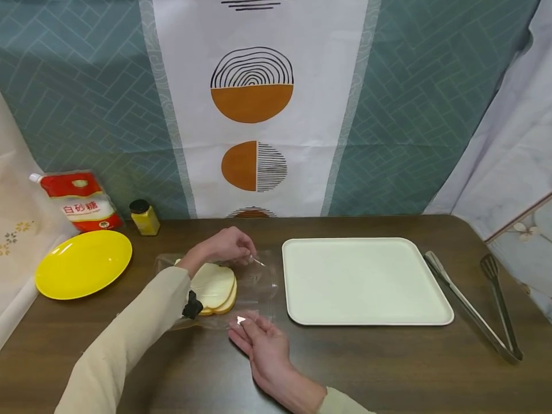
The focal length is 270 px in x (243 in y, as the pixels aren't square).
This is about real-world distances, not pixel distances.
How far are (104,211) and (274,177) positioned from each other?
1.379ft

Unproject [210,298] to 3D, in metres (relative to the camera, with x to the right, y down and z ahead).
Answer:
(-0.127, 0.196, 0.512)

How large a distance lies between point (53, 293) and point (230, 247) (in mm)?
396

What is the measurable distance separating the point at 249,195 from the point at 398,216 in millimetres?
403

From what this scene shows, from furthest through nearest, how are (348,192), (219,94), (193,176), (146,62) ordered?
(348,192) > (193,176) > (219,94) > (146,62)

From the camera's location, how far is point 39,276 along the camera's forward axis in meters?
0.539

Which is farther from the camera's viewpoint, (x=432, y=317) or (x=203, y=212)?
(x=203, y=212)

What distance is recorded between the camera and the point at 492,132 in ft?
2.098

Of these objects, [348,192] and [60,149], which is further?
[348,192]

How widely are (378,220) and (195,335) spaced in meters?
0.553

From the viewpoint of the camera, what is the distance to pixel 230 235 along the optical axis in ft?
1.688

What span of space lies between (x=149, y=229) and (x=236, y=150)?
31.3cm

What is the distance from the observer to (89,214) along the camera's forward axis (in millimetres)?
606

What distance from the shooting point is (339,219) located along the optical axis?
75.9 cm

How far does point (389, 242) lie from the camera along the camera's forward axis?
0.639m

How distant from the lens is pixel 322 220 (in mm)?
757

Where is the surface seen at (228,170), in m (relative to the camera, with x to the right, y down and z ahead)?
(-0.112, -0.095, 0.627)

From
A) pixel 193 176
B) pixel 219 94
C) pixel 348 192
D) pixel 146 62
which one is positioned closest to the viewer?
pixel 146 62

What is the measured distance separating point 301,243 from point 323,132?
275 mm

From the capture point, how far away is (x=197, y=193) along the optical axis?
0.658m

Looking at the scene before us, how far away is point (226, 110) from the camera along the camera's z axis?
0.515 metres

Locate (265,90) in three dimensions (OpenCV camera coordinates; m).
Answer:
(-0.020, -0.239, 0.502)

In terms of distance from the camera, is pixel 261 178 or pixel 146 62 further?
pixel 261 178
